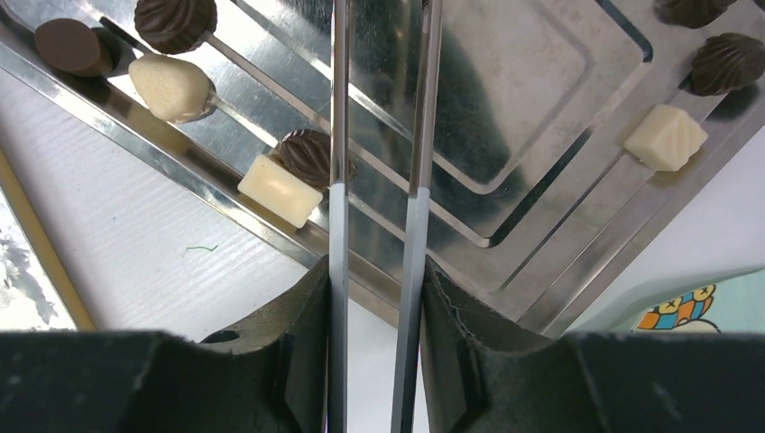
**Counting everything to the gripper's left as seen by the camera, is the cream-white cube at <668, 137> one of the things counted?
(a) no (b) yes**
a

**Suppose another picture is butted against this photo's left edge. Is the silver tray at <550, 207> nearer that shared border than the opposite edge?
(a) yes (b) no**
b

